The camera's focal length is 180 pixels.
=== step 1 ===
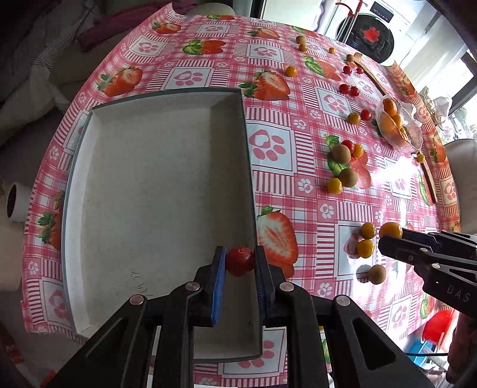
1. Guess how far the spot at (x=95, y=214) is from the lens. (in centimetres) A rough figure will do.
Along the camera's viewing axis, the spot at (x=95, y=214) is 17cm out.
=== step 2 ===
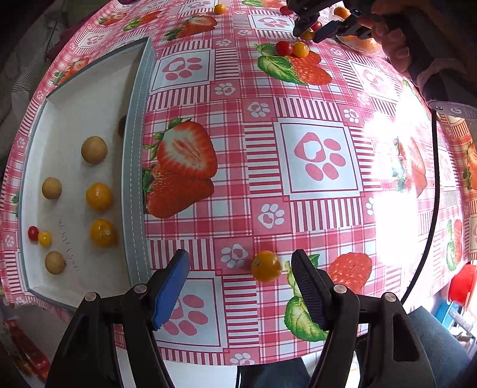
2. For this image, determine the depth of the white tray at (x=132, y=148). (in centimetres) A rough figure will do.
The photo places the white tray at (x=132, y=148) at a depth of 12cm.
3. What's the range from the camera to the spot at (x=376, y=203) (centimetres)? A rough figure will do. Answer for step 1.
The camera is separated from the spot at (x=376, y=203) by 22cm.
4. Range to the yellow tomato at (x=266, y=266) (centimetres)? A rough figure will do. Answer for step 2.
Measured from the camera, the yellow tomato at (x=266, y=266) is 11cm away.
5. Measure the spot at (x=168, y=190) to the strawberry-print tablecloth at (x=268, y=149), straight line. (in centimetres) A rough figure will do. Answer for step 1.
In the real scene, the spot at (x=168, y=190) and the strawberry-print tablecloth at (x=268, y=149) are separated by 13cm, point to point.
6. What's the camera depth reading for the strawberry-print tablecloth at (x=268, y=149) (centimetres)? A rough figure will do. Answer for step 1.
Seen from the camera, the strawberry-print tablecloth at (x=268, y=149) lies at a depth of 22cm.
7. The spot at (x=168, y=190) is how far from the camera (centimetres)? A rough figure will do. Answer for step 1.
The photo places the spot at (x=168, y=190) at a depth of 19cm.
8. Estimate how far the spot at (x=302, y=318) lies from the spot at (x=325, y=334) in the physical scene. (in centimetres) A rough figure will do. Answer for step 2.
The direct distance between the spot at (x=325, y=334) and the spot at (x=302, y=318) works out to 3cm.
